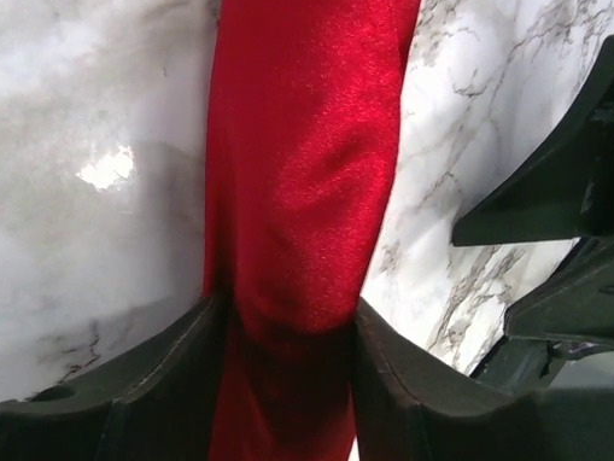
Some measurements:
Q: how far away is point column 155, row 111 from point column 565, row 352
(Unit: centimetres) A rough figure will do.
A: Around 44 centimetres
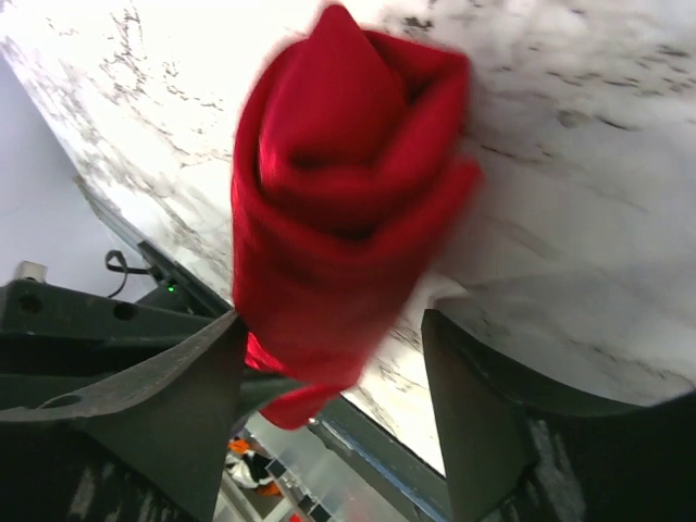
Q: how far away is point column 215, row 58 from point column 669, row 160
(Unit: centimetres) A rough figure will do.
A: Around 14 centimetres
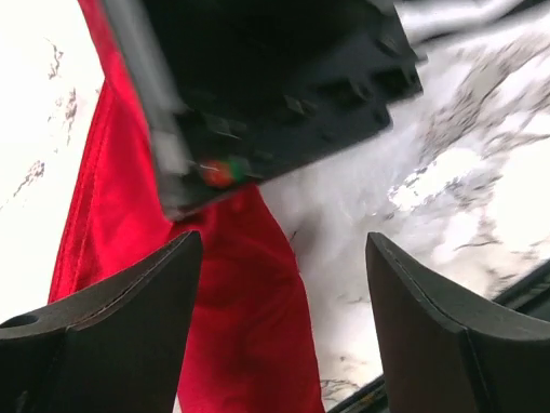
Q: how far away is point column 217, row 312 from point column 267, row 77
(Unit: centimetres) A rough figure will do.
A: Around 10 centimetres
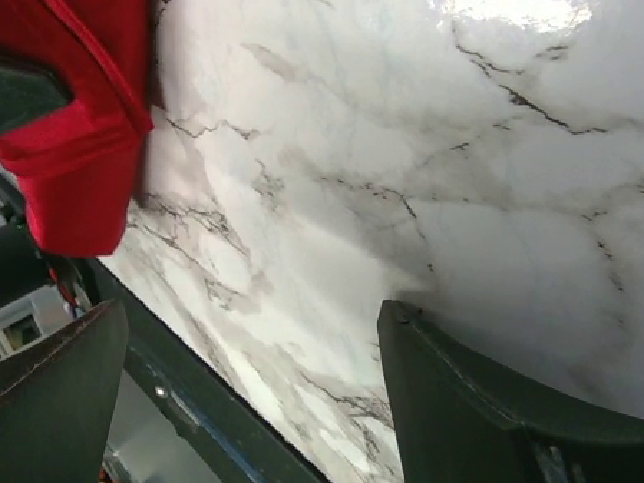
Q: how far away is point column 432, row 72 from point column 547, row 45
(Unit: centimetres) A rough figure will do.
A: Around 2 centimetres
